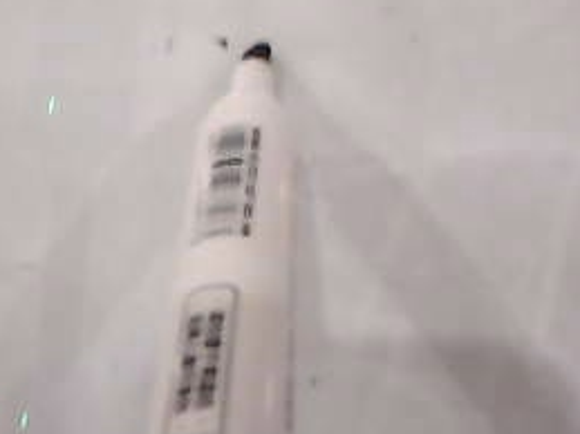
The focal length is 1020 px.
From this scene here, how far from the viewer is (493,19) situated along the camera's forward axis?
0.511 ft

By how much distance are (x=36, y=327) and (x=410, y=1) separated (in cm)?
9.3

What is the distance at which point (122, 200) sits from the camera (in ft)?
0.59

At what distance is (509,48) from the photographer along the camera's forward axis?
15.7 centimetres

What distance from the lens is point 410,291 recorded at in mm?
172

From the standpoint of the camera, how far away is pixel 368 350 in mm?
177

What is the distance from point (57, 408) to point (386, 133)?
3.32 inches

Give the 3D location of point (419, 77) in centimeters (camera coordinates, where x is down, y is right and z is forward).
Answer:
(-2.2, 2.1, 16.1)

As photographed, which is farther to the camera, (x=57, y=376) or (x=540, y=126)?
(x=57, y=376)

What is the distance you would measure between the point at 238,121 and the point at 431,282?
0.04 meters

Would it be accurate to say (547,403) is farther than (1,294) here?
No

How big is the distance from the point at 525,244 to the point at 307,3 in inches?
2.07

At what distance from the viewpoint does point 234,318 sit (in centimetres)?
11.5

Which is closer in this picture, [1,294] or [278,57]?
[278,57]

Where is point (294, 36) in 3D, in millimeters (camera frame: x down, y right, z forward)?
(-29, 1, 164)

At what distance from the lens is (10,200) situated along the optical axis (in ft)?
0.61

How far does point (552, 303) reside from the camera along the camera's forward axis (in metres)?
0.17
